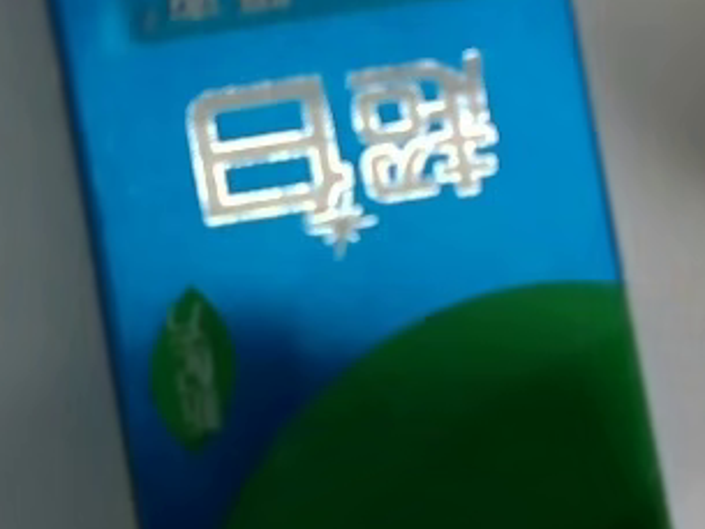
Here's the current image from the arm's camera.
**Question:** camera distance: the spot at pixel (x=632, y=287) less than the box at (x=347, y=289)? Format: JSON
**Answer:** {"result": false}

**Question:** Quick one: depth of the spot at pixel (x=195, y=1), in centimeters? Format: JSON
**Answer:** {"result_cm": 14.4}

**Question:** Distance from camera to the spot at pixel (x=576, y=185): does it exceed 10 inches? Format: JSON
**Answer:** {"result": false}

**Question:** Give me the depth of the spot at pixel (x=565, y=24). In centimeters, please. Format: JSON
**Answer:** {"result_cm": 15.0}

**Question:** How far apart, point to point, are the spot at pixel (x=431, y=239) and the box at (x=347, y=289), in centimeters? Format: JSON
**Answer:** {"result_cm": 1.0}

